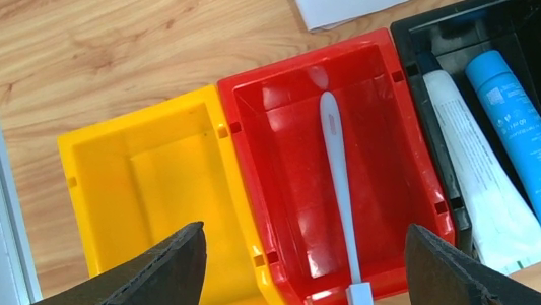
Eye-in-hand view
the black bin near [526, 21] vs the toothbrush near [361, 304] closer to fingers ... toothbrush
the white-grey toothpaste tube L-R distance from jaws (metres; use signs: + is left) ... -0.14
the white-grey toothpaste tube forward offset from the fingertips along the tool axis (metres) ... 0.07
approach-axis distance from the gripper tips to the yellow bin near [149, 162] (metres) ... 0.17
